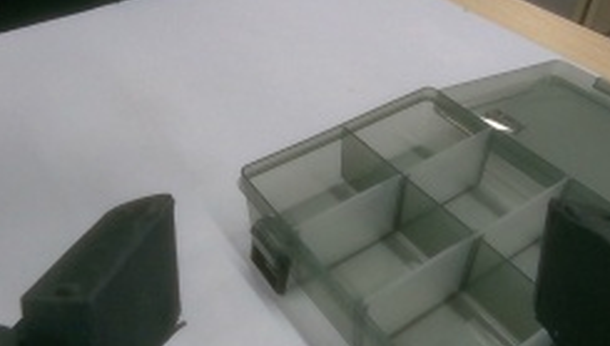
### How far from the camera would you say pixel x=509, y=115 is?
35.2 centimetres.

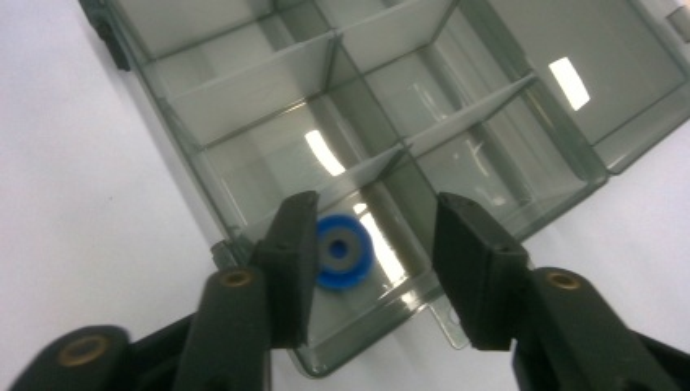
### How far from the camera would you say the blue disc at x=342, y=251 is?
13.7 centimetres.

